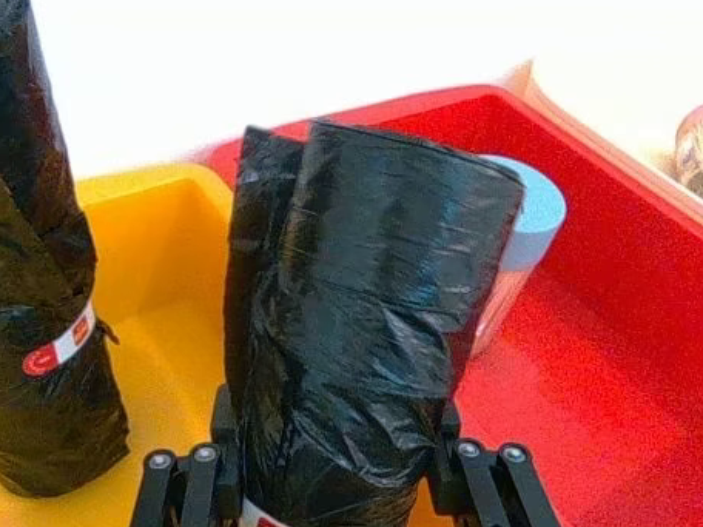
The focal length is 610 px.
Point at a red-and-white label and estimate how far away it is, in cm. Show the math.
Location: (45, 359)
Endpoints: (28, 375), (94, 317)
Size in pixels = √((94 - 28)² + (375 - 317)²) = 88 px
Real size ≈ 2.4 cm
Depth = focal length × real size / size in pixels = 610 × 2.4 / 88 = 16.6 cm
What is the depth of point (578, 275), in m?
0.352
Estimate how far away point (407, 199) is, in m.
0.121
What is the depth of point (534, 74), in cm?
36.0
